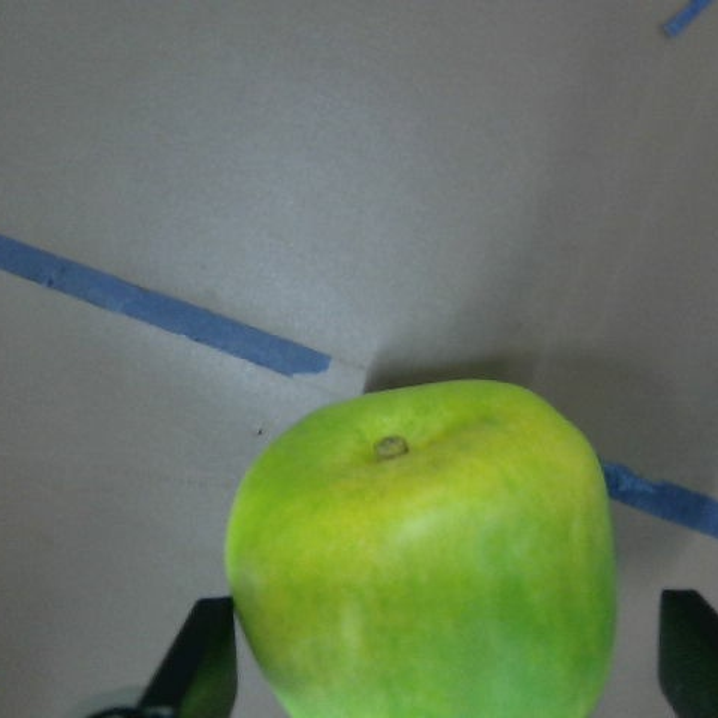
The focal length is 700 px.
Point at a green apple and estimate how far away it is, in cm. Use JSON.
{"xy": [421, 557], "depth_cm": 11.5}
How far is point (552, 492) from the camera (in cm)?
12.2
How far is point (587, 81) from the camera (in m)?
0.150
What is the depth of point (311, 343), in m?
0.183
